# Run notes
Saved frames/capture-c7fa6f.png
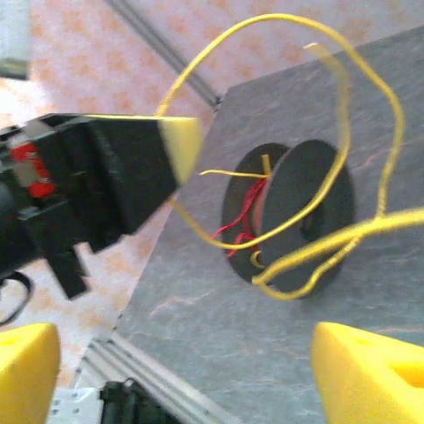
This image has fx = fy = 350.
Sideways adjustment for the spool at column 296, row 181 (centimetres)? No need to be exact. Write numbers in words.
right: thirteen centimetres

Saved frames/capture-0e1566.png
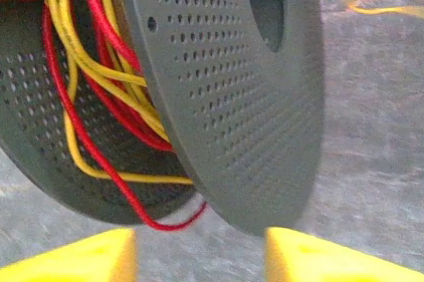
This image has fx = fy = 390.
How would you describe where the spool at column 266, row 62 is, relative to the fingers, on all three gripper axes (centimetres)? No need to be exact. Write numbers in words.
right: three centimetres / up: two centimetres / forward: seven centimetres

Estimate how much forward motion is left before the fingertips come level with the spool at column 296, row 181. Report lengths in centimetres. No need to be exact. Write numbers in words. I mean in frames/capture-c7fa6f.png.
thirty centimetres

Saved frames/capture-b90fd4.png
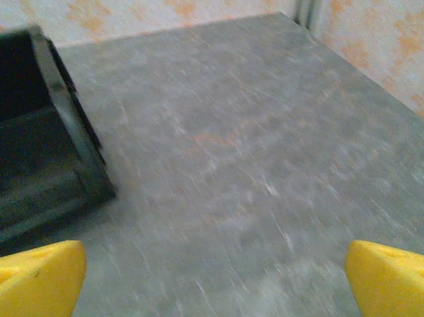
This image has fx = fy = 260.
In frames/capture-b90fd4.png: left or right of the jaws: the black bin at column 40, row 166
left

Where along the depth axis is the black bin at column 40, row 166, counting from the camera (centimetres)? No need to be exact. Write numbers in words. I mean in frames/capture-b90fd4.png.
twenty-two centimetres

